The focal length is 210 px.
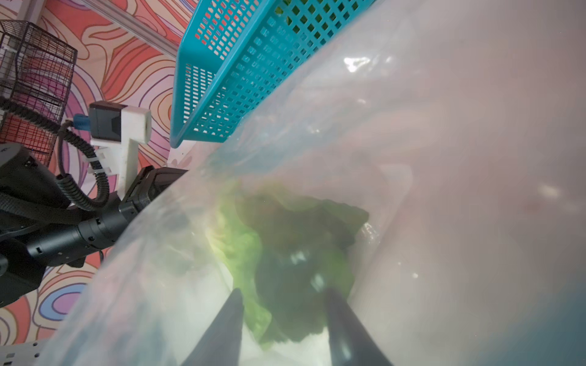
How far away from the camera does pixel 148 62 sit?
69.1cm

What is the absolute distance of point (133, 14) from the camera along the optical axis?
0.624 m

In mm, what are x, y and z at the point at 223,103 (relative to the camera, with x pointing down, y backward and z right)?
(-95, -264, -76)

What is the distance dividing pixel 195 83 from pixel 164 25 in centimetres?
42.5

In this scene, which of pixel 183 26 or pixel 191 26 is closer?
pixel 191 26

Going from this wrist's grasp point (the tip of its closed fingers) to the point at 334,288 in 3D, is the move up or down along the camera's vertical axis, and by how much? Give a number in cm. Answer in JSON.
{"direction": "down", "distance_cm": 2.1}

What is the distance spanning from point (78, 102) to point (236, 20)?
53.8 cm

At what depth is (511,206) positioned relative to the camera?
0.123 m

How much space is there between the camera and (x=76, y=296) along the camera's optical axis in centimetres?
60.5

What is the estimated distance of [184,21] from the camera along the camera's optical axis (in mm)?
611

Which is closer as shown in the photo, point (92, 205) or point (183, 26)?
point (92, 205)

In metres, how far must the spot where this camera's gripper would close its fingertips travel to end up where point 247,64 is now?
0.218

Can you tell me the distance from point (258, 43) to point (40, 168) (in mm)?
241

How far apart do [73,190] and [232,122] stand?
0.191m

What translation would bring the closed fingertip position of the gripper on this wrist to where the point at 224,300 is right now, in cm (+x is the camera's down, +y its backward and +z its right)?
(6.3, -11.7, -6.1)

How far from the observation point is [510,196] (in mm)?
124

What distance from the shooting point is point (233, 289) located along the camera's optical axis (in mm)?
191

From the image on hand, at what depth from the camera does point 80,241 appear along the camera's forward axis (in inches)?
9.05

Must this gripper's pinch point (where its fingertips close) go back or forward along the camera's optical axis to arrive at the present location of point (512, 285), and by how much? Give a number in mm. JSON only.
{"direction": "forward", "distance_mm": 23}

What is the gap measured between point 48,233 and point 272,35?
1.013 ft

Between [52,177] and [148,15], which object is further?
[148,15]

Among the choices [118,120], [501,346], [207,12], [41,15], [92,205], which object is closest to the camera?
[501,346]

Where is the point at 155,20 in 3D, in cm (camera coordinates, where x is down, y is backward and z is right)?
(-46.4, -63.0, -39.2)

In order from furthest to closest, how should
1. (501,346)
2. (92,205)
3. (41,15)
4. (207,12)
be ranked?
(41,15)
(207,12)
(92,205)
(501,346)

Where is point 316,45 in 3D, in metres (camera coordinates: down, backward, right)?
(-0.145, -0.233, 0.038)

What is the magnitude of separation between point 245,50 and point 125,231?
23.4 centimetres

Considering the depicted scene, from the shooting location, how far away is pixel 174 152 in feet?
2.167
